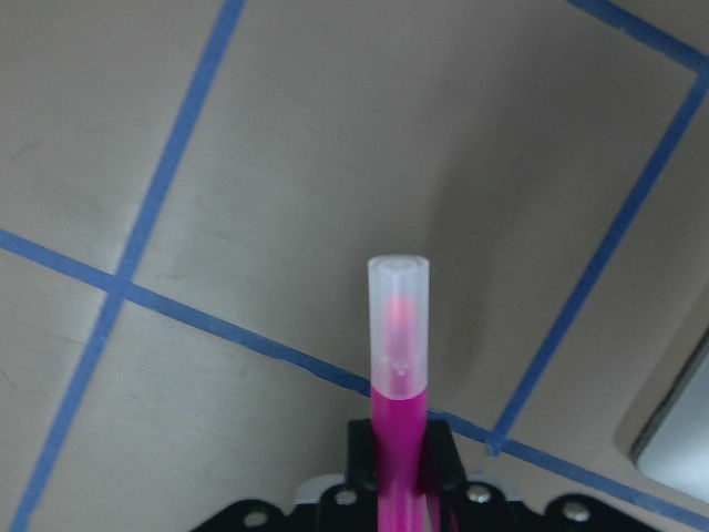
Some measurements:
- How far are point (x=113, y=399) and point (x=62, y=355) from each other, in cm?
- Approx. 3.7 cm
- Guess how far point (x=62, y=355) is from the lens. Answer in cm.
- Approx. 28.8 cm
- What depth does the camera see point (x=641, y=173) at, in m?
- Approx. 0.280 m
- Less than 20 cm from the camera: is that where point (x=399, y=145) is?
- No
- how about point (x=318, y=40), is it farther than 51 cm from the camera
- No
